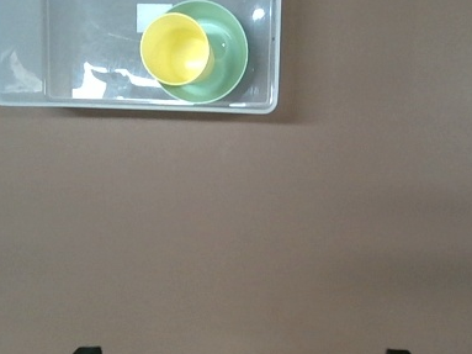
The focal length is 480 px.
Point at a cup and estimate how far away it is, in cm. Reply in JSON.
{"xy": [178, 57], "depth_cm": 52.8}
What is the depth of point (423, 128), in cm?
60.4
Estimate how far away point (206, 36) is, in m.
0.501
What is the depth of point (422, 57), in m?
0.593
